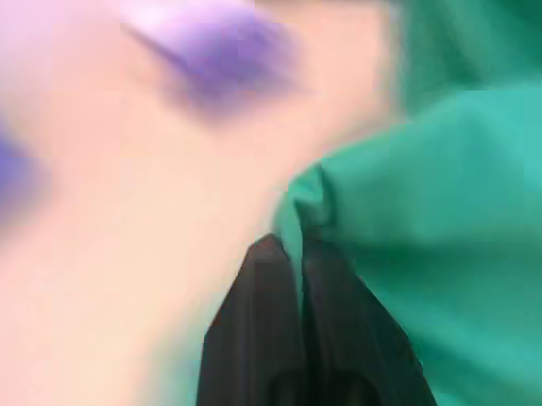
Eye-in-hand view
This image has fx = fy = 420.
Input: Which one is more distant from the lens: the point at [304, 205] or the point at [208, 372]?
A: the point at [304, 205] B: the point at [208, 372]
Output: A
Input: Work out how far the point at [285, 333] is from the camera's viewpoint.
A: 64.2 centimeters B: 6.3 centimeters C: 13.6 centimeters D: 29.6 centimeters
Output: B
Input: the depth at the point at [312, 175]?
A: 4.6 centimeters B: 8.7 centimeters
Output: B
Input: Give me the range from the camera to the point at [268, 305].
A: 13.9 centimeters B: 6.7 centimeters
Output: B
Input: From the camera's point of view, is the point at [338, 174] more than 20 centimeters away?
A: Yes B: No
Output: B
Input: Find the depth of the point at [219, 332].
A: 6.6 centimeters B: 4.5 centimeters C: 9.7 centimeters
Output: A
